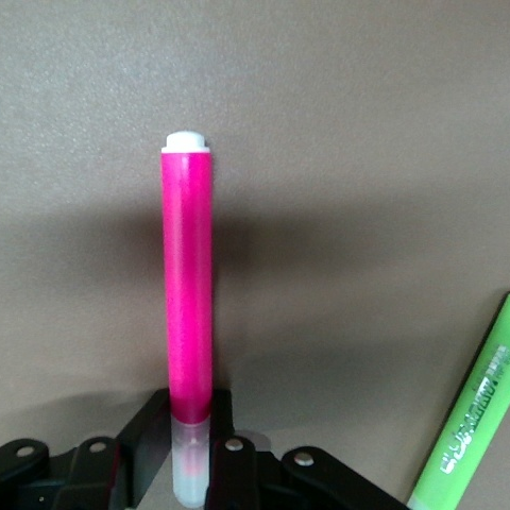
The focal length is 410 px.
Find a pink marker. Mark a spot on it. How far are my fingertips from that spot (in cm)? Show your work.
Where the fingertips would meet: at (186, 415), depth ≈ 16.4 cm
Pink marker: at (186, 158), depth ≈ 12.2 cm
Ahead = object depth - fingertip depth = 12.2 - 16.4 = -4.2 cm
Right of the fingertips ≈ 0.3 cm
Down from the fingertips ≈ -9.2 cm
Distance = sqrt(ahead^2 + right^2 + down^2) = sqrt((-4.2)^2 + 0.3^2 + (-9.2)^2) = 10.1 cm
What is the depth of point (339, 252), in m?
0.148
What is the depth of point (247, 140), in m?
0.136
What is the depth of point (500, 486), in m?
0.181
